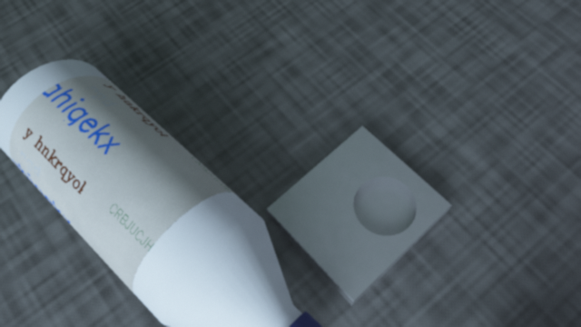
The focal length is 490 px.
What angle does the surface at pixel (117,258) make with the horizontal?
53 deg.
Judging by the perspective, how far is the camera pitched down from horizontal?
66 deg.
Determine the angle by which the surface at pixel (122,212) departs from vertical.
72 deg.
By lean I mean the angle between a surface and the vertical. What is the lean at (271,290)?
46 deg.
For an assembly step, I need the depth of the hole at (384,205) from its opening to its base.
0.7 centimetres.
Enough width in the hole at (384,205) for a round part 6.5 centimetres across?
No.
